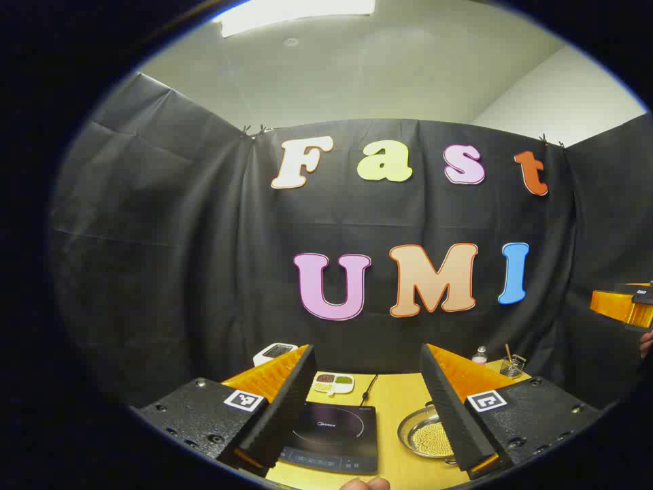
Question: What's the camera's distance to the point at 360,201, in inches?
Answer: 32.8 in

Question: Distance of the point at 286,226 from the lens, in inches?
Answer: 35.7 in

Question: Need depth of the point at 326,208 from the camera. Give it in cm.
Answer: 86.8 cm

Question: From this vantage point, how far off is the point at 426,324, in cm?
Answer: 72.7 cm

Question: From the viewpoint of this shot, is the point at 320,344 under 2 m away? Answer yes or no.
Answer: yes

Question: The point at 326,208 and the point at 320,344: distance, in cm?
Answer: 63.3 cm

